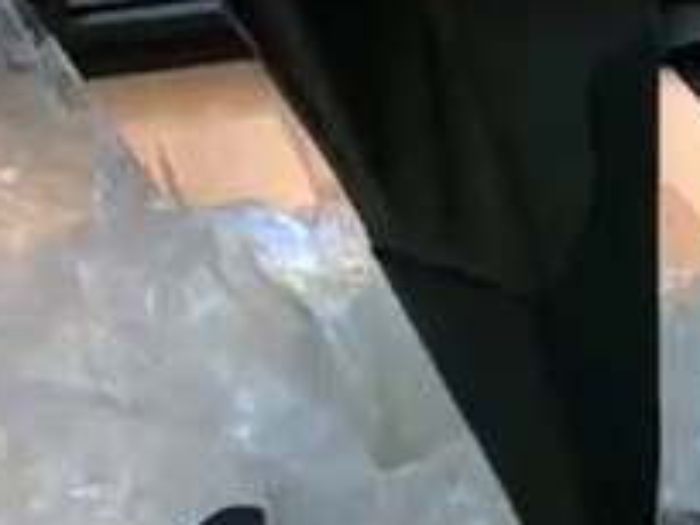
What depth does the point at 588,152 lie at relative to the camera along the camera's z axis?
0.090m

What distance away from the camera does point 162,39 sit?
1.295 ft

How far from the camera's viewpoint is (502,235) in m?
0.092

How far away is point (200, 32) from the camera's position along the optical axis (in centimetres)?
39.7

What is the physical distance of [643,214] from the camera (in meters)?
0.094

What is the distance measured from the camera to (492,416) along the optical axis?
101mm

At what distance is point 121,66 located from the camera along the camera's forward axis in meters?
0.394

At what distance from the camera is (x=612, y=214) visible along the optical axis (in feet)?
0.304
